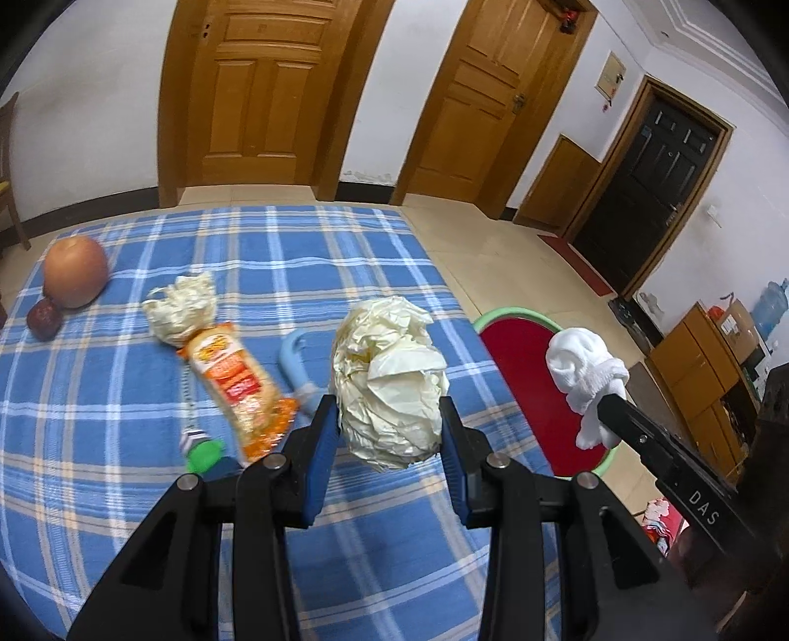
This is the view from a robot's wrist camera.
If the robot picked up the white wrapper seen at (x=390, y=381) and set it down at the orange snack packet, would the object move farther from the camera or closer to the camera?
(A) closer
(B) farther
Answer: B
Getting the white wrapper to the orange snack packet means moving it which way on screen, right or left?
(A) right
(B) left
Answer: B
The gripper's maximum opening is 2 centimetres. Is the white wrapper narrow enough to go between the fingers?
(A) No
(B) Yes
Answer: A
